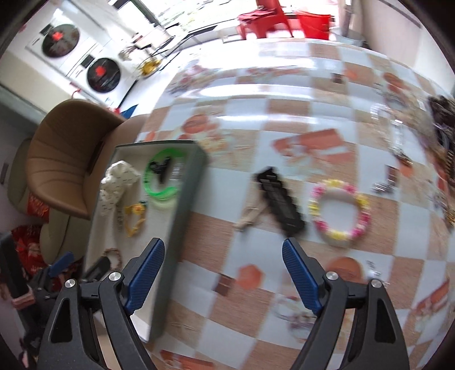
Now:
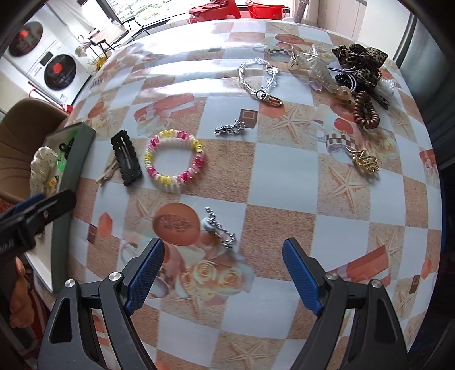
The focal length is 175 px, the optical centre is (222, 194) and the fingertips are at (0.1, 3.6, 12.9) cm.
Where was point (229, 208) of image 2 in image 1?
[385, 260]
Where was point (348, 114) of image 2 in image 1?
[442, 172]
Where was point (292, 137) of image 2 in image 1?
[417, 196]
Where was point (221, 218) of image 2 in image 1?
[377, 268]
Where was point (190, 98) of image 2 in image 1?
[340, 141]
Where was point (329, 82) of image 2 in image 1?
[433, 140]
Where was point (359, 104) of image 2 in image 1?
[450, 164]
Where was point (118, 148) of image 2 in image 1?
[269, 189]
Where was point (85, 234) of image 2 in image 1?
[209, 283]
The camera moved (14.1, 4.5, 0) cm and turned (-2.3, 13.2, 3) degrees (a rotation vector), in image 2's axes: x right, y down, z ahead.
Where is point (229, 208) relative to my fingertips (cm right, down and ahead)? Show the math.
Same point in image 1: (385, 260)
Lens distortion: too large to triangulate
Depth ≈ 16.0 cm
Right of the camera = (x - centre x) · depth / focal length = (229 - 222) · 16.0 / 175 = 0.6 cm
Down from the camera = (y - centre y) · depth / focal length = (208 - 194) · 16.0 / 175 = 1.3 cm
Offset = (right, down, depth) - fingertips = (0.6, 1.3, 16.0) - (0.1, 3.6, 12.9) = (0.5, -2.3, 3.1) cm
Between the fingers? no
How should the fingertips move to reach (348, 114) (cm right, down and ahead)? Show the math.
Same point in image 1: (442, 172)
Lens distortion: noticeable, but triangulation still works here
Corrected for the turn = (442, 172) rotated by (2.3, -13.2, -3) degrees = (360, 162)
Disparity in y = 162 - 114 = 48 px
Pixels from centre = 162 - 194 = -32 px
Depth = (focal length · move down - pixels from centre · move ahead) / disparity = (175 · 4.5 - (-32) · 0) / 48 = (787.5 - 0) / 48 = 787.5 / 48 = 16.4 cm
Right of the camera ≈ 16.2 cm
Down from the camera ≈ -10.3 cm
Offset = (right, down, depth) - fingertips = (16.2, -10.3, 16.4) - (0.1, 3.6, 12.9) = (16.1, -13.9, 3.5) cm
Between the fingers? no
